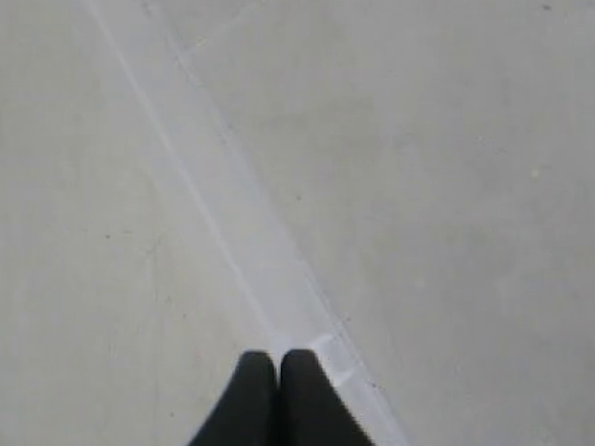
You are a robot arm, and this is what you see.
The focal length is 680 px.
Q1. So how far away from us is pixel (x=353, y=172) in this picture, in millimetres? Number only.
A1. 231

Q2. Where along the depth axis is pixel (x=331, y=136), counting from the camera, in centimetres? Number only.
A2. 23.3

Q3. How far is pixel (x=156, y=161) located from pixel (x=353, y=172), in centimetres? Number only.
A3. 7.3

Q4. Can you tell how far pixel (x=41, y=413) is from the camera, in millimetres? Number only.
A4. 255

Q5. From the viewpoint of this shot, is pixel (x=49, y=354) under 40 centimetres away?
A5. yes

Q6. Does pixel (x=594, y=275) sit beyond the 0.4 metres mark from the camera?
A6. no

